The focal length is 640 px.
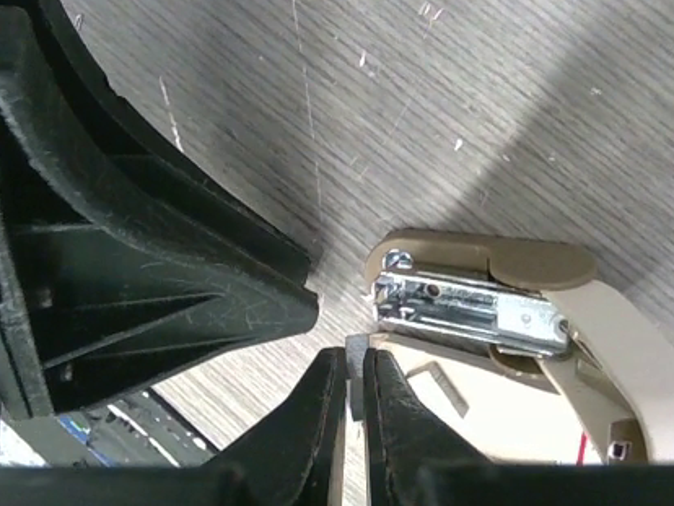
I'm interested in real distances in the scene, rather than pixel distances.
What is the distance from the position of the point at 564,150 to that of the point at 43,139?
0.381ft

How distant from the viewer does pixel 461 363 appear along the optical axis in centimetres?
18.6

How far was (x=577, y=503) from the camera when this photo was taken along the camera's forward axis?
0.105ft

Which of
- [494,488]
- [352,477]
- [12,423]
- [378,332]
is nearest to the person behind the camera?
[494,488]

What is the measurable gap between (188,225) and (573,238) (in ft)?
0.321

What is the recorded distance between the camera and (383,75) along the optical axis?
0.173 meters

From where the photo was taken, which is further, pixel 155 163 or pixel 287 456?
pixel 155 163

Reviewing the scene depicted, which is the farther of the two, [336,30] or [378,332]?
[378,332]

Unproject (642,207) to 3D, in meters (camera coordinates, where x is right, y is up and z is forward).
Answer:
(0.074, 0.011, 0.153)

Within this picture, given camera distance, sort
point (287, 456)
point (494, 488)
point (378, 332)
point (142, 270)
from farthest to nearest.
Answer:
1. point (378, 332)
2. point (142, 270)
3. point (287, 456)
4. point (494, 488)

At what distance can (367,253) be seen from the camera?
0.648ft

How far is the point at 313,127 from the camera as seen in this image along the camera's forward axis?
19.0 centimetres

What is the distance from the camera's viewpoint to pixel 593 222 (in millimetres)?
160

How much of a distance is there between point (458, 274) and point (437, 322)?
0.015m

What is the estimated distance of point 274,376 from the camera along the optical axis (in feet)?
0.780

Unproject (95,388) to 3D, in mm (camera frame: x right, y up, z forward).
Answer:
(-64, -36, 170)

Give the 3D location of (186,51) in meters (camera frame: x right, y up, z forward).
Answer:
(-0.046, 0.062, 0.202)

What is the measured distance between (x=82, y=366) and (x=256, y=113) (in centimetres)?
8.9

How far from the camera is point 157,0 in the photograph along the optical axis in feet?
0.657

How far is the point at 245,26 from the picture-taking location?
7.42 inches

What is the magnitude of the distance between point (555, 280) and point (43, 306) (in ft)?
0.387

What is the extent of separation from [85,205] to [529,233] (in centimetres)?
11.0

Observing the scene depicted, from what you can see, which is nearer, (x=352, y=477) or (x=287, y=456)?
(x=287, y=456)
